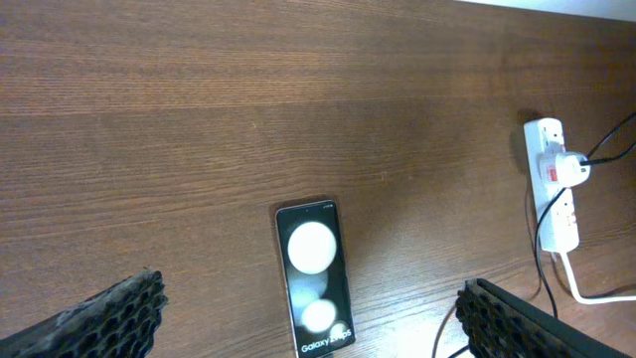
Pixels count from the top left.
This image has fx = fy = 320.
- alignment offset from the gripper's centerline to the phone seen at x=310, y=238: 1 cm to the left and 14 cm down
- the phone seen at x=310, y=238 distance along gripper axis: 22 cm
